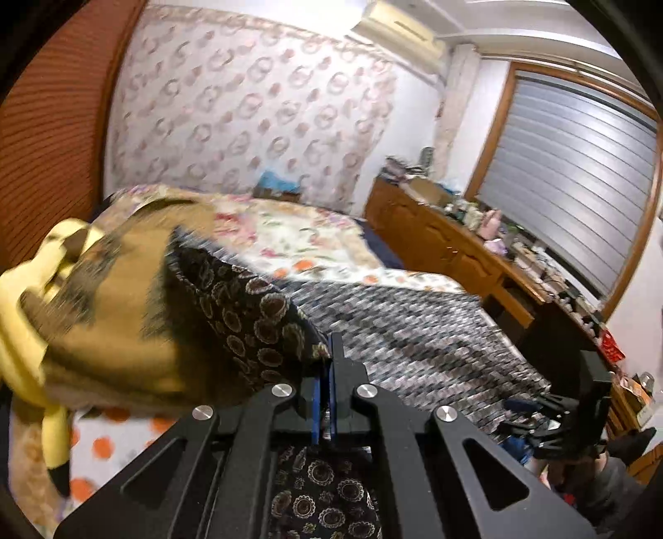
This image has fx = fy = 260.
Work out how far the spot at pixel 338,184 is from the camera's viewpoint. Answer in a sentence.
The spot at pixel 338,184 appears at a camera distance of 2.13m.

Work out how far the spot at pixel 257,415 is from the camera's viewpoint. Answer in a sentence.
The spot at pixel 257,415 appears at a camera distance of 0.07m.

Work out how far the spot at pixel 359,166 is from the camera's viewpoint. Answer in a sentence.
The spot at pixel 359,166 appears at a camera distance of 2.09m.

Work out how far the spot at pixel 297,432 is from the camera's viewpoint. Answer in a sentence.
The spot at pixel 297,432 appears at a camera distance of 0.07m.

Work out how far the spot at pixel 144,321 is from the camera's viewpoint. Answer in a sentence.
The spot at pixel 144,321 appears at a camera distance of 0.16m.

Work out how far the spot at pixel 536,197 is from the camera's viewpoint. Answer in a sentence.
The spot at pixel 536,197 appears at a camera distance of 1.28m.

